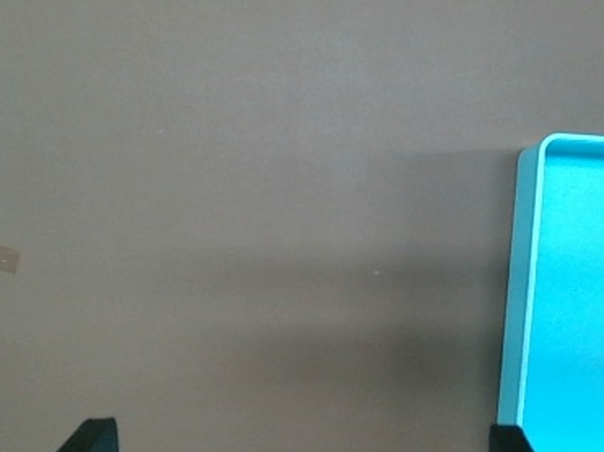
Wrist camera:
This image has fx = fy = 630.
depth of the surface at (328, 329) 0.593 metres
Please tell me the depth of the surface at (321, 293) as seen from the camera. 0.590 metres
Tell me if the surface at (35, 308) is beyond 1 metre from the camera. No
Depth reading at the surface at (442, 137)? 0.564 metres
